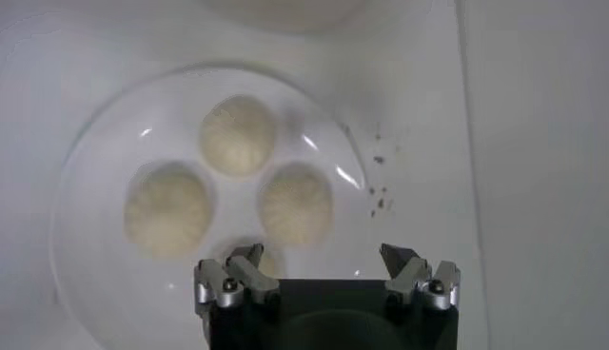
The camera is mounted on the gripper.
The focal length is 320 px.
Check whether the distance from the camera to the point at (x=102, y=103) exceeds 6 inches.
Yes
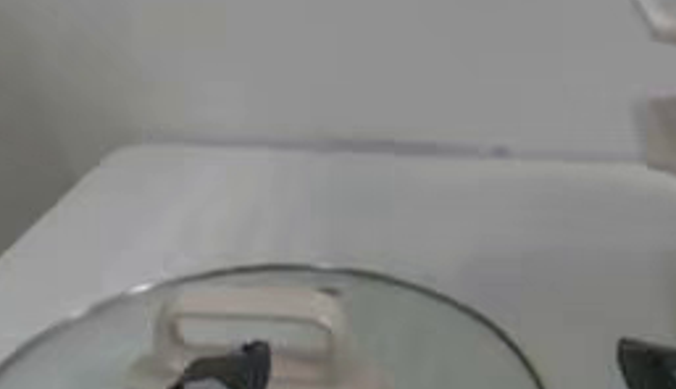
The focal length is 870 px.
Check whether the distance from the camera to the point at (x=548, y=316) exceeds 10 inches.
Yes
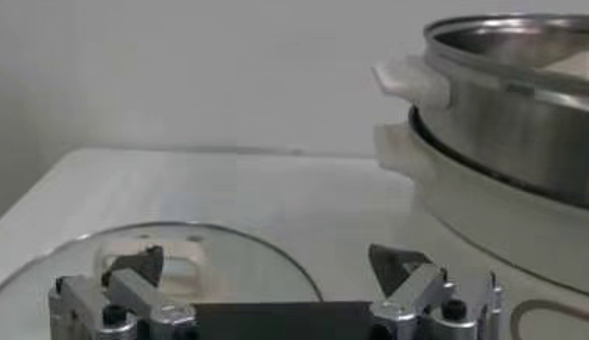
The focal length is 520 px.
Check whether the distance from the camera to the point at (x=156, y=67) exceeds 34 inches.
No
